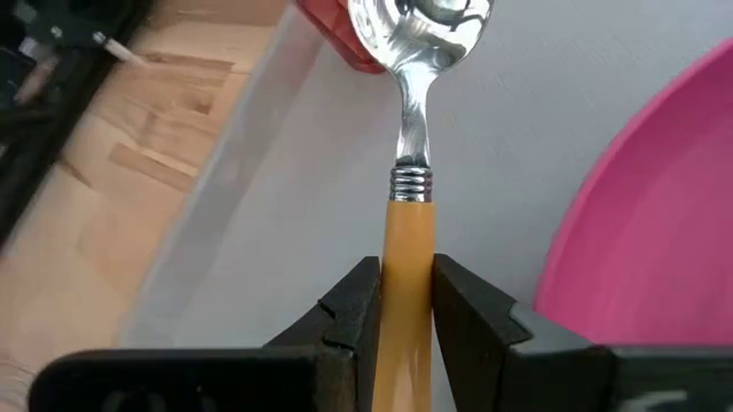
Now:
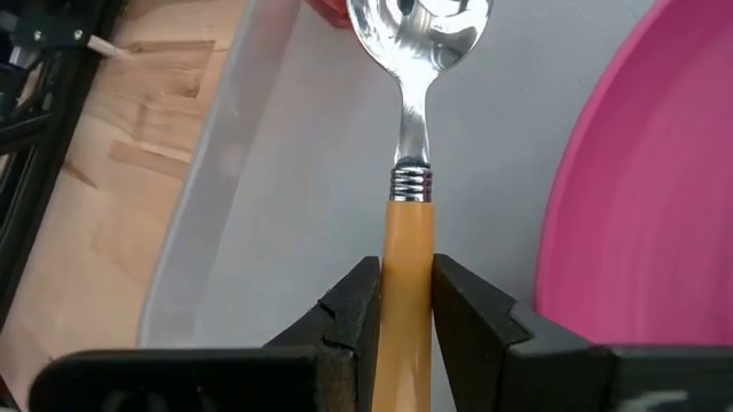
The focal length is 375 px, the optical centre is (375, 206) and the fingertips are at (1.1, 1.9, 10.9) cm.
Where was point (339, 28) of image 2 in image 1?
[358, 70]
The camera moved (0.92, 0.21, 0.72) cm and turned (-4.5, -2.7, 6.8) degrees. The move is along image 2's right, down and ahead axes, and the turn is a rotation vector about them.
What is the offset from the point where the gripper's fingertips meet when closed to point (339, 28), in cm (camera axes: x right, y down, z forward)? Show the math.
In image 1: (358, 70)
Lens distortion: small
Without the rotation = (358, 70) rotated by (4.5, 2.7, -6.8) degrees = (357, 38)
Disparity in x = 357 - 339 = 18 px
Pixels from centre = 357 - 375 = -18 px
Depth = (focal length * move right - pixels from centre * move ahead) / disparity = (375 * 0.92 - (-18) * 0.72) / 18 = (345 - (-12.96)) / 18 = 357.96 / 18 = 19.9 cm
Right of the camera = (x - centre x) * depth / focal length = (339 - 375) * 19.9 / 375 = -1.9 cm
Down from the camera = (y - centre y) * depth / focal length = (28 - 206) * 19.9 / 375 = -9.4 cm
From the fingertips = (right, down, depth) - fingertips = (-1.9, -9.4, 19.9) - (1.1, 1.9, 10.9) = (-3.0, -11.3, 9.0) cm
Between the fingers? no
